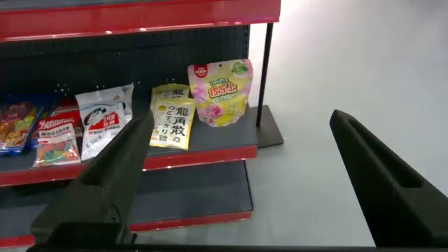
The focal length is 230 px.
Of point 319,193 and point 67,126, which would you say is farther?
point 319,193

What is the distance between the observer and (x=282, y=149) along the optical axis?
1239mm

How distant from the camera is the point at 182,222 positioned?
969 millimetres

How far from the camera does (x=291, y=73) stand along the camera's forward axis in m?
1.558

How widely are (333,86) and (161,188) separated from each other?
1.238m

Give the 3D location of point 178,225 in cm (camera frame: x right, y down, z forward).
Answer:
(-19.6, 41.8, 98.0)

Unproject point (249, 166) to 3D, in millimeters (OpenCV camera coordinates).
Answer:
(128, 200, 1180)

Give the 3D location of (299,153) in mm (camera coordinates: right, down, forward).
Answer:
(399, 134, 1231)

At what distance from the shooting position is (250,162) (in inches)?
47.05

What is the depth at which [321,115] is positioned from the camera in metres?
1.380

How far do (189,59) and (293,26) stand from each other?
1353 mm

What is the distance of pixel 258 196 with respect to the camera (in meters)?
1.089

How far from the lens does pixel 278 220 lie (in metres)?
1.024

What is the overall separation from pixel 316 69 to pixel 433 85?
0.780 m

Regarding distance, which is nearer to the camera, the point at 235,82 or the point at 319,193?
the point at 235,82

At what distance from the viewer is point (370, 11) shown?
1952 mm

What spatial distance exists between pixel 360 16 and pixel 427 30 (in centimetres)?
52.9

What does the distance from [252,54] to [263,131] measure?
0.613 meters

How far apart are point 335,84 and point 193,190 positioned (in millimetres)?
1154

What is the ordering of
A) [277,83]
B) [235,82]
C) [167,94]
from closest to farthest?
[235,82] → [167,94] → [277,83]

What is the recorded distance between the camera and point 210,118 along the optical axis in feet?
2.275

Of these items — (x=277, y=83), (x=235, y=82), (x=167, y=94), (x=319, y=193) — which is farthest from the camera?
(x=277, y=83)
